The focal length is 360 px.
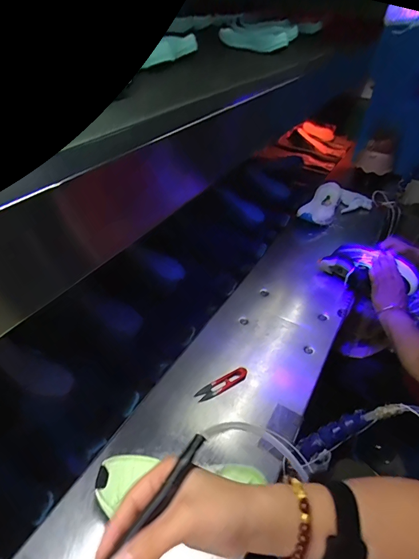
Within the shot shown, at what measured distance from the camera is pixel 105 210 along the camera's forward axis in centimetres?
106.7

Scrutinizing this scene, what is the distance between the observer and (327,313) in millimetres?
809

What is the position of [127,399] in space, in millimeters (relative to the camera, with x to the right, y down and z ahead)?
(-147, 217, 646)

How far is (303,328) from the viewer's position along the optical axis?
0.761m

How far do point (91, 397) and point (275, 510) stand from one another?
1.481ft

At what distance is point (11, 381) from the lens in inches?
24.43

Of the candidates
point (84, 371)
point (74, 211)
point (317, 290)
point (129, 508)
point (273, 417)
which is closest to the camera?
point (129, 508)

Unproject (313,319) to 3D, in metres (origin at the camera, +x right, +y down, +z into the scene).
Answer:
(0.236, 0.090, 0.808)

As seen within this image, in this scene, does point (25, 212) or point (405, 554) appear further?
point (25, 212)

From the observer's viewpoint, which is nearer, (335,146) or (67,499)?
(67,499)

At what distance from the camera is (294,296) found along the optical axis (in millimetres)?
865

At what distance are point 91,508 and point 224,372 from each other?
0.942 feet

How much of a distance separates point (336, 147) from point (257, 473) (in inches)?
69.03

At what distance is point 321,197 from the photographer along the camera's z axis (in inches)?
47.03

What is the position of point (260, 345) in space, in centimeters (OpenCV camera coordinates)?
(10.0, 13.0, 71.0)

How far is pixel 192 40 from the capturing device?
69.9 centimetres

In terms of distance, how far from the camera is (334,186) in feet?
4.089

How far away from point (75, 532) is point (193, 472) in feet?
0.981

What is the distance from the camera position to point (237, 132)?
121.4 cm

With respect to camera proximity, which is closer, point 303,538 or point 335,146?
point 303,538

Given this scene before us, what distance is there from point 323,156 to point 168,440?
156.0cm

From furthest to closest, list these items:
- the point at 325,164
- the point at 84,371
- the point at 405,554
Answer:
the point at 325,164 → the point at 84,371 → the point at 405,554
